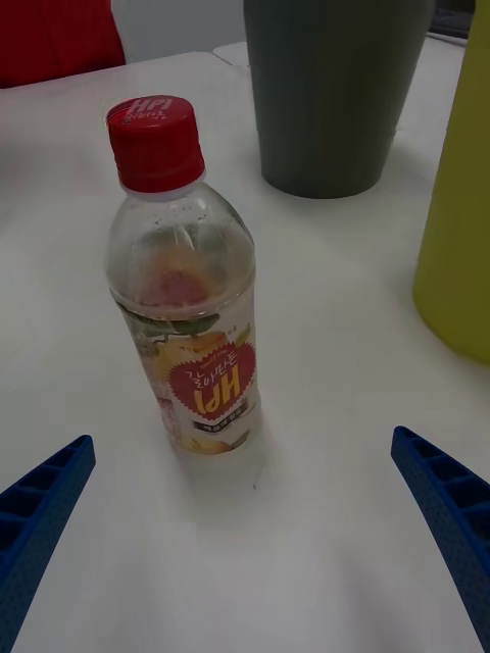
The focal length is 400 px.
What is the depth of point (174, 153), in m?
0.132
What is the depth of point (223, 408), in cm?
22.4
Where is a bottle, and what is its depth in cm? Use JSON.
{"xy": [184, 278], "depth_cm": 15.6}
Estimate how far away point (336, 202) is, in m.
0.468
